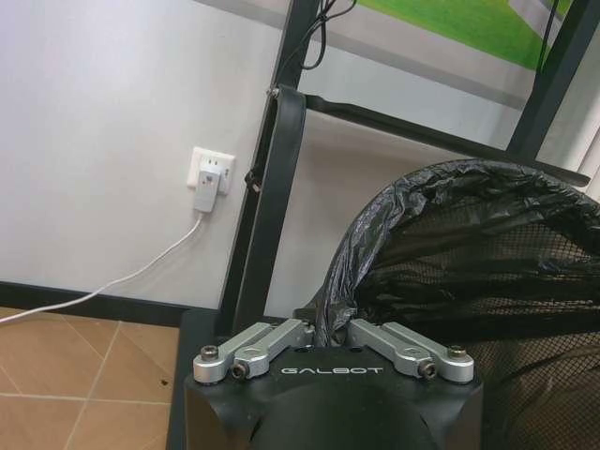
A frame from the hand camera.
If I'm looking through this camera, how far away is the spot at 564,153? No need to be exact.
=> Somewhere near 30 inches.
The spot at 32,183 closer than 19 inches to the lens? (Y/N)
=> N.
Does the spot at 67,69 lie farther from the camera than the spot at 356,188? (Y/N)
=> N.
